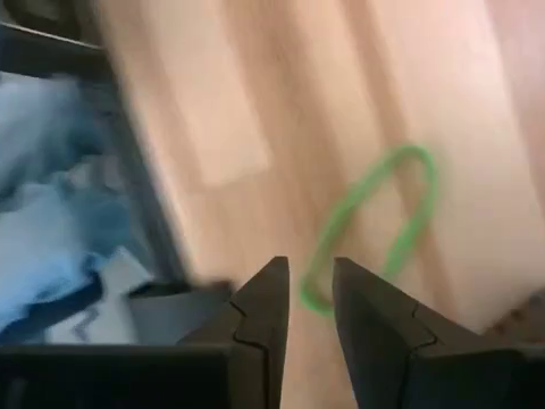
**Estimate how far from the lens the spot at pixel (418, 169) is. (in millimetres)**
134mm

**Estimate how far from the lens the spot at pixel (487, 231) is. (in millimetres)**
130mm

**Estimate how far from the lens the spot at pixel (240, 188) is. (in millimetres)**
157mm

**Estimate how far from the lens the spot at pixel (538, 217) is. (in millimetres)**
125mm

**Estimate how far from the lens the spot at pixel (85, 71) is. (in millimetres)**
160mm

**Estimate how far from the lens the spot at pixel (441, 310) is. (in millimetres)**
140mm

